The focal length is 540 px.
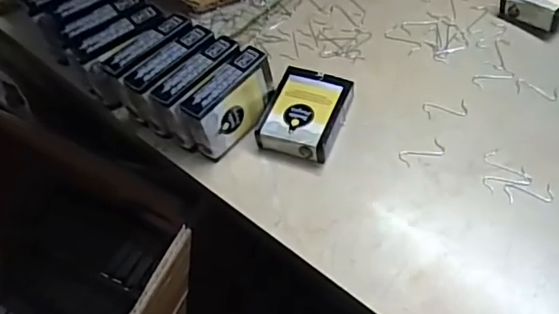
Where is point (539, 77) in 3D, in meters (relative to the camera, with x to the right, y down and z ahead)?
(0.220, -0.068, 0.435)

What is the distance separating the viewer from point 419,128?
422mm

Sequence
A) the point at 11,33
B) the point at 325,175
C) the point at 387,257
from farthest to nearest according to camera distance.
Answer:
1. the point at 11,33
2. the point at 325,175
3. the point at 387,257

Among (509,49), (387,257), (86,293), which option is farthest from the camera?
(86,293)

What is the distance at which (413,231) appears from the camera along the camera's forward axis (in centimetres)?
37.1

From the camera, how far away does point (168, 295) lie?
44.5cm

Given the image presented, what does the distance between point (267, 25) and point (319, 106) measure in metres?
0.127

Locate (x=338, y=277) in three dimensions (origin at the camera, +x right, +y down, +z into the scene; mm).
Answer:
(41, 82, 357)

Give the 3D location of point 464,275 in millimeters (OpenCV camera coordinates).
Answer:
(127, 81, 347)

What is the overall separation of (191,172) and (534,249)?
0.852ft

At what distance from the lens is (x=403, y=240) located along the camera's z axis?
0.366 m

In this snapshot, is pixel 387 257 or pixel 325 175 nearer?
pixel 387 257

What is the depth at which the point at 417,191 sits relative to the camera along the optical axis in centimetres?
39.0

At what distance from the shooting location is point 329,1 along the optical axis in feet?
1.692

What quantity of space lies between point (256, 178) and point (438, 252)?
0.477 feet

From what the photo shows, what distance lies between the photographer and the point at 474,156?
15.78 inches

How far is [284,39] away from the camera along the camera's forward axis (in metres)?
0.494

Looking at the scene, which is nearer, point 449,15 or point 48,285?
point 449,15

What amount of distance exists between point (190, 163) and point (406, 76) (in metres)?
0.192

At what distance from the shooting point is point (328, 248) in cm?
37.1

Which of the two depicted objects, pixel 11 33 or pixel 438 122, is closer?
pixel 438 122

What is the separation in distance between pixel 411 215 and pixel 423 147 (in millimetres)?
63

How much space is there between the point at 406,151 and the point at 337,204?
2.83 inches
